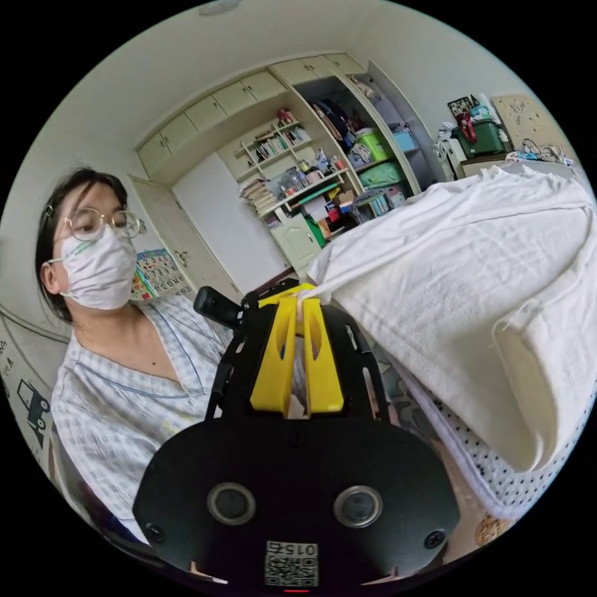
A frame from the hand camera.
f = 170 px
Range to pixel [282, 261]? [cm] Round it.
~337 cm
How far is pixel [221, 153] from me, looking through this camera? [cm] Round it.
~240 cm
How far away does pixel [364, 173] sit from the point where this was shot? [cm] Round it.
~216 cm
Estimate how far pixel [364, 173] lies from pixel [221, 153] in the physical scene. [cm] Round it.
~261 cm
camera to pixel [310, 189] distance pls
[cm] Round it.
~220 cm
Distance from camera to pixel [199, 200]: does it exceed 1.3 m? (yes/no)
yes
